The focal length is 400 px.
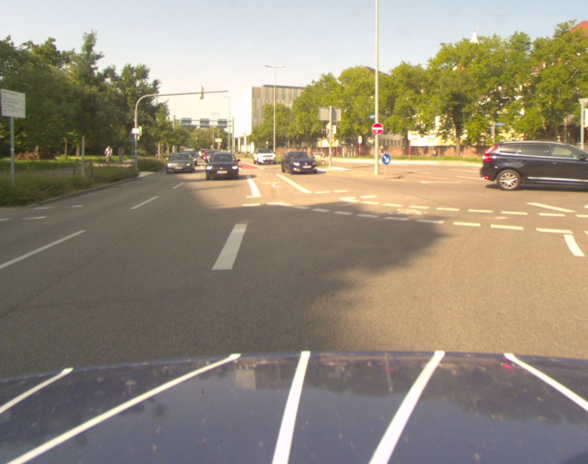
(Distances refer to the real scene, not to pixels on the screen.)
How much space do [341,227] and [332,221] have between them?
2.47ft

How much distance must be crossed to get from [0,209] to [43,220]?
2298mm

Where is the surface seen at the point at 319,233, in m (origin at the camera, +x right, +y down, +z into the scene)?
(0.53, -0.01, 7.90)

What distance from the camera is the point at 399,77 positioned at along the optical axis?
61.7 m

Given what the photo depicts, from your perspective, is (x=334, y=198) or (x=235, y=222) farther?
(x=334, y=198)

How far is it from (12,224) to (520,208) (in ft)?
41.6

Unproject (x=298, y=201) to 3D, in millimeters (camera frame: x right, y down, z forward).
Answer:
(160, -971, 12342)

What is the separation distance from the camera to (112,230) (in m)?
8.61

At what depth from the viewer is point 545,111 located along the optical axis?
166ft

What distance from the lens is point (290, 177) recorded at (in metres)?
22.9

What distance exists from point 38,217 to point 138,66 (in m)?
77.0

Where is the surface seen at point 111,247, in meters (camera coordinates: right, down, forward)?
(-3.19, 0.22, 7.29)

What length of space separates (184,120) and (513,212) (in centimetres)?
6917

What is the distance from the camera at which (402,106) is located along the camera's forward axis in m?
59.3

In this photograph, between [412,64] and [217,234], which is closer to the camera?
[217,234]

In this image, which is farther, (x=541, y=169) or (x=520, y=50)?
(x=520, y=50)

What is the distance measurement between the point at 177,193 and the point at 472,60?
5232 cm

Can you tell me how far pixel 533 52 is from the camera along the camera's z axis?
52080 millimetres

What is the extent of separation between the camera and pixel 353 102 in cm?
7527

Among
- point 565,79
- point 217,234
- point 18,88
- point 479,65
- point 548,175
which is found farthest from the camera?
point 479,65

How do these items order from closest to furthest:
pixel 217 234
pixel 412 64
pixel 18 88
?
pixel 217 234
pixel 18 88
pixel 412 64

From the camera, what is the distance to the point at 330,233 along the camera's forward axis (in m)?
7.89

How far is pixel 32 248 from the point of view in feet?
24.0
